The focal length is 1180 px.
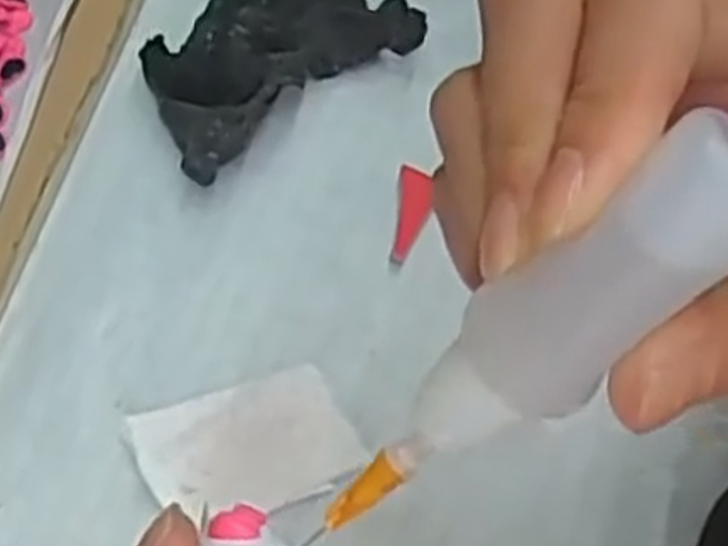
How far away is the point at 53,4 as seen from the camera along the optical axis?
1.398 ft

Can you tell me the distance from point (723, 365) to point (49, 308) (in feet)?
0.909

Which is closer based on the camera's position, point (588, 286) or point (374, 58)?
point (588, 286)

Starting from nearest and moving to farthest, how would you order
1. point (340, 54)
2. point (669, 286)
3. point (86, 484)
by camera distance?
point (669, 286) → point (86, 484) → point (340, 54)

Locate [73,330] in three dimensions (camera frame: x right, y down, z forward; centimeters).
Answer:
(-9.7, 1.9, 39.0)

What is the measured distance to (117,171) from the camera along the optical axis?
0.417 m

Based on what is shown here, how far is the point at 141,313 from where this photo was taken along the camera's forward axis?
1.285 ft

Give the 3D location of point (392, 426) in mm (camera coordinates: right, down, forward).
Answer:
(9, 49, 381)

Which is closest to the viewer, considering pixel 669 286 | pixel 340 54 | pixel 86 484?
pixel 669 286

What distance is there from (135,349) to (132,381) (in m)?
0.011

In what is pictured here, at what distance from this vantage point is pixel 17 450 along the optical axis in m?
0.372

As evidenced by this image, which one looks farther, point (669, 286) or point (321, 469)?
point (321, 469)

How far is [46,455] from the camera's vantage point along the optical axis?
1.221 feet

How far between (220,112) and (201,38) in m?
0.034

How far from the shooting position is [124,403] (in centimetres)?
38.0

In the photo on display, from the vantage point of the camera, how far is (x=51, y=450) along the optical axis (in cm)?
37.3

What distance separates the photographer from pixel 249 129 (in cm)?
40.5

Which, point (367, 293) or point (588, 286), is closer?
point (588, 286)

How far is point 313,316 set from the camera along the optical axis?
1.308 ft

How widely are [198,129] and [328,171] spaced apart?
0.160 ft

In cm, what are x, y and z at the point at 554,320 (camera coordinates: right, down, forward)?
(2.7, 0.6, 16.7)

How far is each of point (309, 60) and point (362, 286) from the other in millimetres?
89

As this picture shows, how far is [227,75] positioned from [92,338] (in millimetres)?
103
